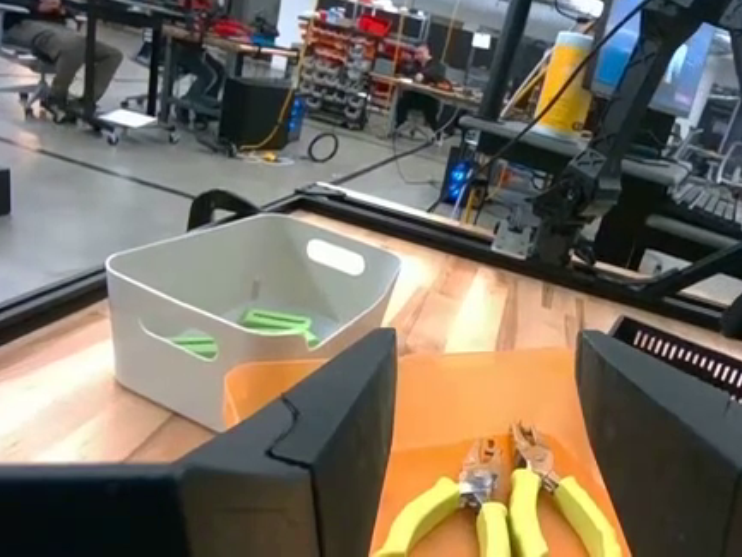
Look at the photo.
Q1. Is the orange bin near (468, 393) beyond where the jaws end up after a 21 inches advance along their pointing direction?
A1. no

